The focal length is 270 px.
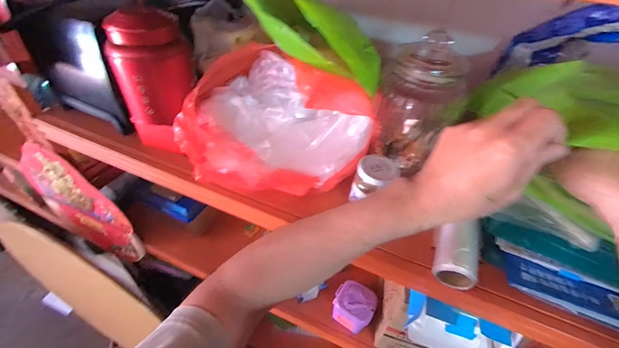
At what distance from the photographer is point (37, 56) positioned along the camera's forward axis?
0.526 m

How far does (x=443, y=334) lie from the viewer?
42.1cm

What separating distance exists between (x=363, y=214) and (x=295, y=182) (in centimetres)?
16.7

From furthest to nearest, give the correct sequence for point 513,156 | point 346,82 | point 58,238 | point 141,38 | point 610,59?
point 58,238 → point 610,59 → point 141,38 → point 346,82 → point 513,156

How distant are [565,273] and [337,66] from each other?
399mm

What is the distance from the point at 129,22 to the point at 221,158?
23.0 centimetres

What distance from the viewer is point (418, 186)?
0.267 m

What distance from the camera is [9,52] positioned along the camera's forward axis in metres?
0.483

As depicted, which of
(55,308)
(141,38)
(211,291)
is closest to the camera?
(211,291)

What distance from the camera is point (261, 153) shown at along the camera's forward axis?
42.0 cm

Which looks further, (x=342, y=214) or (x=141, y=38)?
(x=141, y=38)

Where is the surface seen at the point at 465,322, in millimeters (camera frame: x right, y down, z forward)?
(228, 216, 399)

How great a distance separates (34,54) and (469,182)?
75.7 centimetres

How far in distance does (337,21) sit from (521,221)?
359 millimetres

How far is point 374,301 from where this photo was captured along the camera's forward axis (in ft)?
2.022

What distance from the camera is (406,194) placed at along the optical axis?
0.267 meters

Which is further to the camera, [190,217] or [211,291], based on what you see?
[190,217]

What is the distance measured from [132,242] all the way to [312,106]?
2.347 feet

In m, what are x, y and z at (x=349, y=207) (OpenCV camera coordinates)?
(0.043, 0.037, 0.299)

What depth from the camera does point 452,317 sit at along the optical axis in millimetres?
402

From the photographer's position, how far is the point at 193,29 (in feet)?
1.719

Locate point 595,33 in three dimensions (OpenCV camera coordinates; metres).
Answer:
(0.424, -0.208, 0.407)

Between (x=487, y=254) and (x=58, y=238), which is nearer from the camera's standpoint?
(x=487, y=254)
